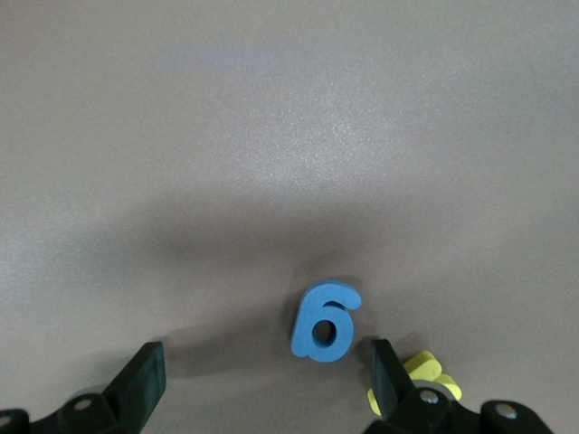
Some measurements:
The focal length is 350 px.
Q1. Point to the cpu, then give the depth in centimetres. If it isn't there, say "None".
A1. None

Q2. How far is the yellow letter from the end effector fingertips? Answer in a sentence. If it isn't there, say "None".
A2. The yellow letter lies roughly 6.9 centimetres from the fingertips.

